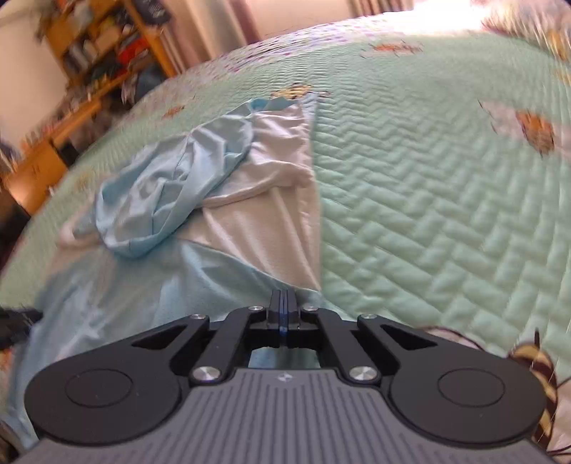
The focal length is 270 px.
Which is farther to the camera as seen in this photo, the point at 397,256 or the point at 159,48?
the point at 159,48

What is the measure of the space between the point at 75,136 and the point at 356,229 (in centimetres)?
189.7

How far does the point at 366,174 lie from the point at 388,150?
4.0 cm

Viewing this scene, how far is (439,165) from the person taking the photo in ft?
0.652

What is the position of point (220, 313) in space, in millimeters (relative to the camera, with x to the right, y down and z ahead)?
(-41, 51, 158)

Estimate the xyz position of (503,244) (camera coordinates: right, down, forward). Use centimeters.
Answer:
(14.0, 0.8, 13.0)

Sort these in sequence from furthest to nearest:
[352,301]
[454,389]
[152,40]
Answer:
[152,40] → [352,301] → [454,389]

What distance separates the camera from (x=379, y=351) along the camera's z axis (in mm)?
67

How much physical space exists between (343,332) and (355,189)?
0.524 ft

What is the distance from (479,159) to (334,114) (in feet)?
0.657

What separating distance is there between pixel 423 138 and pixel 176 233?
0.828 ft

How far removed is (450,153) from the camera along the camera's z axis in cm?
20.3

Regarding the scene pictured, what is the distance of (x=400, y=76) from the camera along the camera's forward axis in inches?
14.33

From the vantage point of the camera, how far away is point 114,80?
1.663m

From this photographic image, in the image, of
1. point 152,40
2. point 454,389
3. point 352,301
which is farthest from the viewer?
point 152,40

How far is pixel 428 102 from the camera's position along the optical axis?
0.276 meters

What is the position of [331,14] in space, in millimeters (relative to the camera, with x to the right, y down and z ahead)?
(371, -1802, 1637)

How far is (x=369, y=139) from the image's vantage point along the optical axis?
0.261 meters

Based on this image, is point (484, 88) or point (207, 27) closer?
point (484, 88)

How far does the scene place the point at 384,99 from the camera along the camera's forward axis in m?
0.316

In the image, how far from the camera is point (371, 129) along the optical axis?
0.273 meters

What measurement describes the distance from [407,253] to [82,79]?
2.875m
